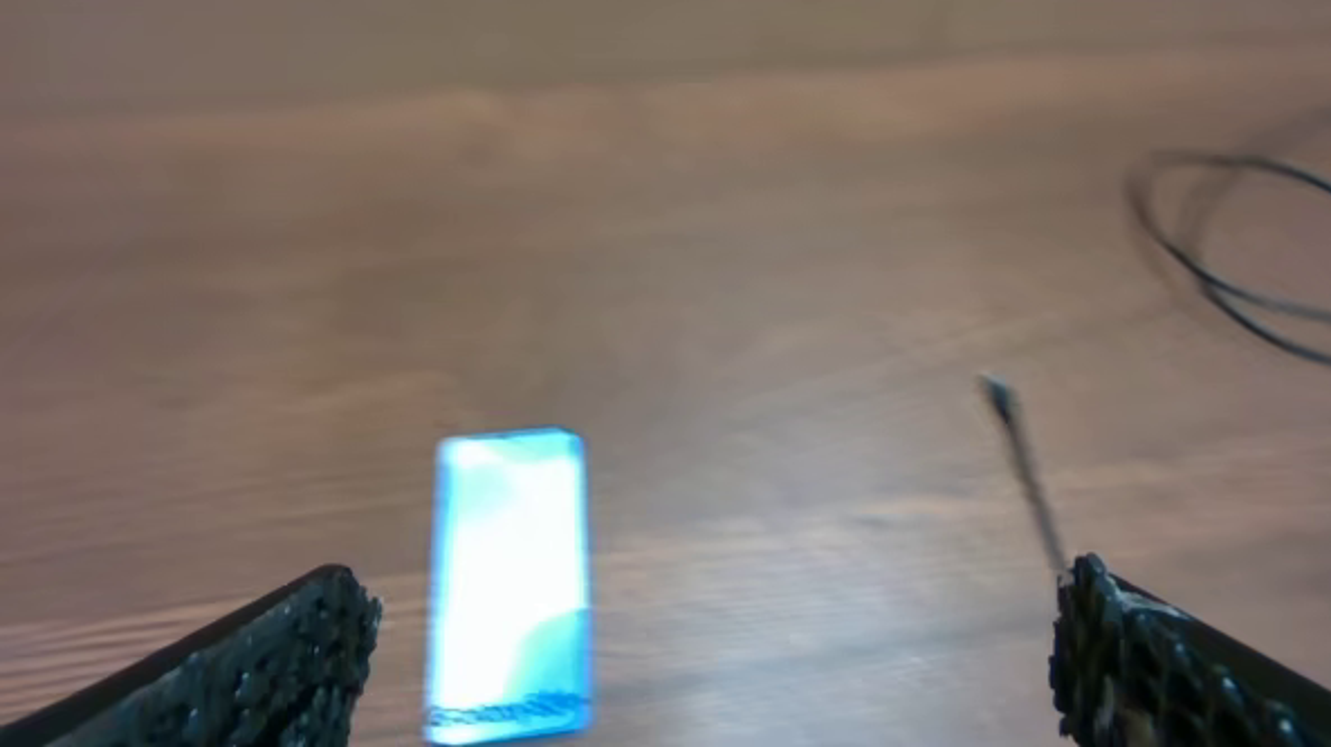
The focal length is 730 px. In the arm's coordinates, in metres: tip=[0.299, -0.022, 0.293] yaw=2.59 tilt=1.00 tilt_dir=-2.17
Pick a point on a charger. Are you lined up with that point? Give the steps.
Charger: at (1022, 478)
Going straight down, the gripper lands at: (668, 734)
Offset right in the image ≈ 0.203 m
Offset up in the image ≈ 0.136 m
Image right, in the arm's axes = (cos(yaw), sin(yaw)) = (cos(2.59), sin(2.59)) = (-0.852, 0.524)
Image up, in the arm's axes = (-sin(yaw), cos(yaw)) = (-0.524, -0.852)
Move = offset right × image right + offset up × image up = 0.203 × (-0.852, 0.524) + 0.136 × (-0.524, -0.852) = (-0.244, -0.009) m
Target = tip + move = (0.299, -0.022) + (-0.244, -0.009) = (0.055, -0.031) m
Length of the move = √((-0.244)² + (-0.009)²) = 0.244 m
Lined up (within 0.02 m)? 0.244 ≥ 0.02, so no
